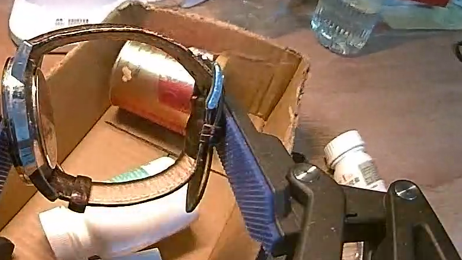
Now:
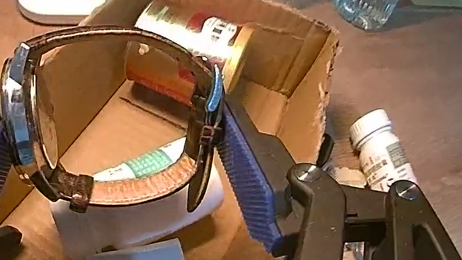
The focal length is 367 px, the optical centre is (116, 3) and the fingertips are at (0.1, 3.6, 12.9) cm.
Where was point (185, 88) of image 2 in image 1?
[165, 111]
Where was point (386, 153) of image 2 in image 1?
[358, 171]
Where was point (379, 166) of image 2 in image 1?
[351, 183]
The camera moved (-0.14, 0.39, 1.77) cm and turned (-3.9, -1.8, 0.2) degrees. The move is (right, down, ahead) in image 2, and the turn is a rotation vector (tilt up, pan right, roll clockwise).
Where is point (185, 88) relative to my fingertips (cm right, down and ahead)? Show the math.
Match in image 1: (165, 111)
Lens distortion: small
Corrected for the turn = (165, 111) rotated by (3.9, 1.8, -0.2) degrees = (176, 85)
Disparity in x = 176 - 185 = -9 px, too small to triangulate
Depth by eye ≈ 19.2 cm
Right of the camera ≈ 3.7 cm
Down from the camera ≈ 4.6 cm
From the fingertips = (right, down, depth) - fingertips = (3.7, 4.6, 19.2) - (0.1, 3.6, 12.9) = (3.6, 1.0, 6.3) cm
Between the fingers? no
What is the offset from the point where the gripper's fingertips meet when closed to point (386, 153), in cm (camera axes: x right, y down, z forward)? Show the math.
Match in image 1: (358, 171)
Lens distortion: too large to triangulate
Depth by eye ≈ 16.2 cm
Right of the camera ≈ 16.2 cm
Down from the camera ≈ 9.0 cm
From the fingertips = (right, down, depth) - fingertips = (16.2, 9.0, 16.2) - (0.1, 3.6, 12.9) = (16.1, 5.4, 3.3) cm
Between the fingers? no
